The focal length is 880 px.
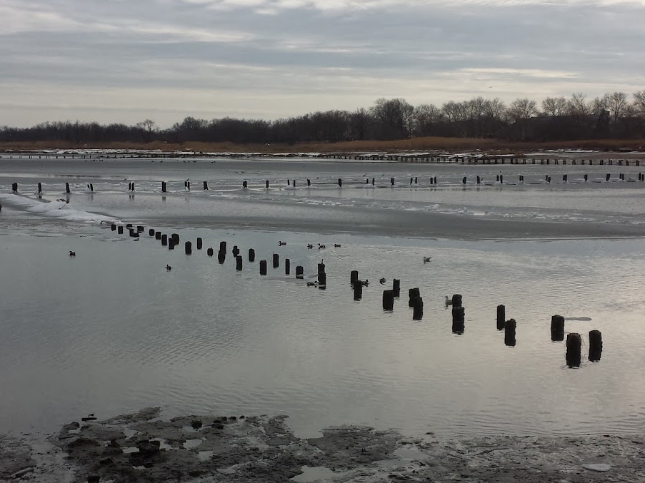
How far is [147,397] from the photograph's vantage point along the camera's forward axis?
11.1m

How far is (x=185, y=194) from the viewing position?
56.6 metres

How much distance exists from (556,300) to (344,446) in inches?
370

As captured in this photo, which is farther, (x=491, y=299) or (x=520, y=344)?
(x=491, y=299)

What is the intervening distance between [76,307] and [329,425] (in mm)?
8381

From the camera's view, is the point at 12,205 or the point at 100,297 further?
the point at 12,205

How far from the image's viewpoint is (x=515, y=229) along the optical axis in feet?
105

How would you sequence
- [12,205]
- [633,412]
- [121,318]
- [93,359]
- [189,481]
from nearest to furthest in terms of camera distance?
[189,481] → [633,412] → [93,359] → [121,318] → [12,205]

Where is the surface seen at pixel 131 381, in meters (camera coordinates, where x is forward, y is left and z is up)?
(11.83, 2.60, -1.90)

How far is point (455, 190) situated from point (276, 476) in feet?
176

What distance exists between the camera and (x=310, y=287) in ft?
64.3

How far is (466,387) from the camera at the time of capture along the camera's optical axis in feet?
38.7

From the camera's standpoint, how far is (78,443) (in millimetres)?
9310

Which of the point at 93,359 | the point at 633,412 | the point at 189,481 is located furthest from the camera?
the point at 93,359

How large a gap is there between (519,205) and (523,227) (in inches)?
523

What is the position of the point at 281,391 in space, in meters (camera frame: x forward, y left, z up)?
(11.52, 0.54, -1.97)

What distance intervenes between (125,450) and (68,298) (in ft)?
30.5

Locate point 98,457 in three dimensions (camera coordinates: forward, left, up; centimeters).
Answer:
(887, 228, -221)

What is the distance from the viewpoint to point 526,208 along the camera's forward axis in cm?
4299

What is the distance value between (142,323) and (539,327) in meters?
6.93

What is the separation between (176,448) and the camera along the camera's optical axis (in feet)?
30.2

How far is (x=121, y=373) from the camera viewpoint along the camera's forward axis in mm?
12213

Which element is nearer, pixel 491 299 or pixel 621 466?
pixel 621 466
